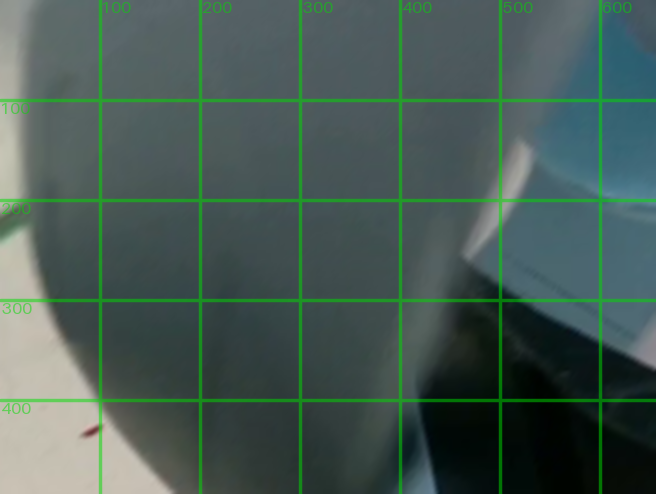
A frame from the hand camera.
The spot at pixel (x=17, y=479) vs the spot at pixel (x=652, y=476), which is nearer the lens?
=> spot at pixel (x=652, y=476)
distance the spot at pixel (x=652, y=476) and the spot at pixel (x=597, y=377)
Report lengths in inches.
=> 1.0
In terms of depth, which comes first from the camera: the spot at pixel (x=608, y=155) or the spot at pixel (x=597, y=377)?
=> spot at pixel (x=597, y=377)
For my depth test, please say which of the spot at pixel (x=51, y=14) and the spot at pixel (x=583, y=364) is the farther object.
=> spot at pixel (x=51, y=14)
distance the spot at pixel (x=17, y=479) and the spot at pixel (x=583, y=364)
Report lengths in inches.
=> 8.4
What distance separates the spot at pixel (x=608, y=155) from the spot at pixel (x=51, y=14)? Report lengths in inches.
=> 5.1
